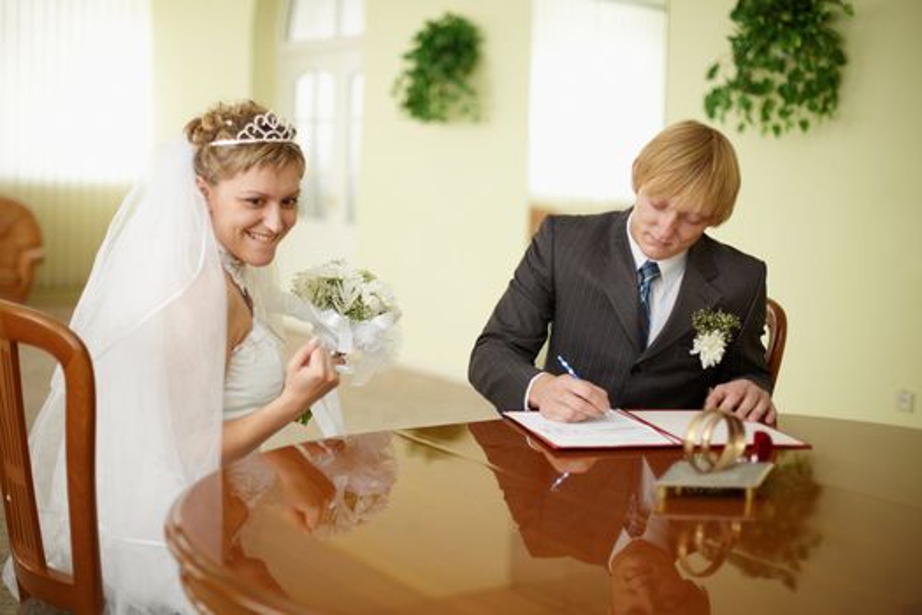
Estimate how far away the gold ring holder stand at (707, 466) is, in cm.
165.9
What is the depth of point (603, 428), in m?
2.040
